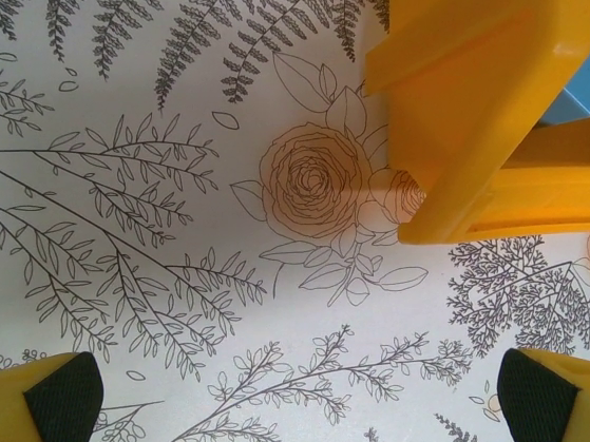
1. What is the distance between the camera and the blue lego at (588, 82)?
Around 132 mm.
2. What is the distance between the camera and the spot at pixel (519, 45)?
Around 78 mm.
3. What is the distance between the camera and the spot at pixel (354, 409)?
Around 147 mm.
